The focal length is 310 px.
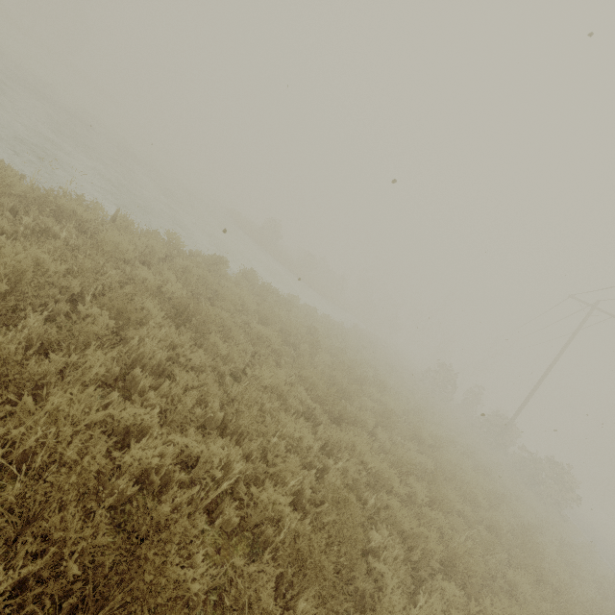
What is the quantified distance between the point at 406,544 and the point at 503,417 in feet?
71.9

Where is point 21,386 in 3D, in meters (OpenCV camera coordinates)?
(-2.51, 0.70, 2.70)

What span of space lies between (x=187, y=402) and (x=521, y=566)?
865 cm

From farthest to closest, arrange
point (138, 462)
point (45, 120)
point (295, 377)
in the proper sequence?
point (45, 120) → point (295, 377) → point (138, 462)

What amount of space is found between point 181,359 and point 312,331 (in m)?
8.16

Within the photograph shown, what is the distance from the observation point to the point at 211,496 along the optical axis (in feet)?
10.2

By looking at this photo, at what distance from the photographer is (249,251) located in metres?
22.0

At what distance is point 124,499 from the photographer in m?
2.67

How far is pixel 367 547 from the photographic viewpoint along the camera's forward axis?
434 centimetres

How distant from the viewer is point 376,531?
476 cm

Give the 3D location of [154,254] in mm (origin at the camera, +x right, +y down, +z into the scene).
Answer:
(-3546, -1234, 7113)

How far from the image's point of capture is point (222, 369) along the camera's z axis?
5309mm

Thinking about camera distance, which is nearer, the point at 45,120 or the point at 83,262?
the point at 83,262

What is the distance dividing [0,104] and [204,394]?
1253cm

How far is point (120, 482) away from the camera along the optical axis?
8.39 feet

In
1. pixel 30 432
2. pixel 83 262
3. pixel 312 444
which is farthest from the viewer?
pixel 312 444

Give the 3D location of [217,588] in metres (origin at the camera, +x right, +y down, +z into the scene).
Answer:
(-0.79, 2.47, 2.70)

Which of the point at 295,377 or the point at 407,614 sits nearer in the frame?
the point at 407,614

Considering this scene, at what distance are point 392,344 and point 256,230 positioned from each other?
21.1 metres

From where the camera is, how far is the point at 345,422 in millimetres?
7113

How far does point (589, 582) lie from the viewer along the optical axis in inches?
406

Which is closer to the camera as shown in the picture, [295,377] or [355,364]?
[295,377]
